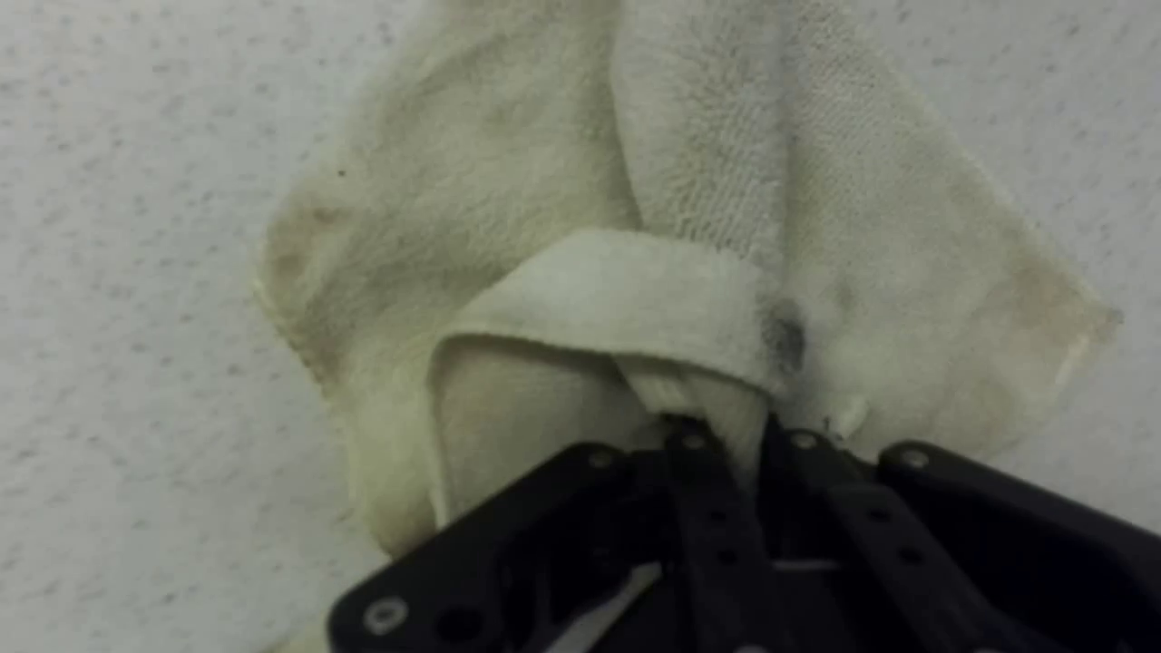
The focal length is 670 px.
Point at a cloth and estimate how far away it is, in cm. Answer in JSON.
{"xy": [678, 160], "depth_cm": 13.6}
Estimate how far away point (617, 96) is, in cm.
14.3
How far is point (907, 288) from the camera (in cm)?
17.0
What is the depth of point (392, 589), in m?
0.089
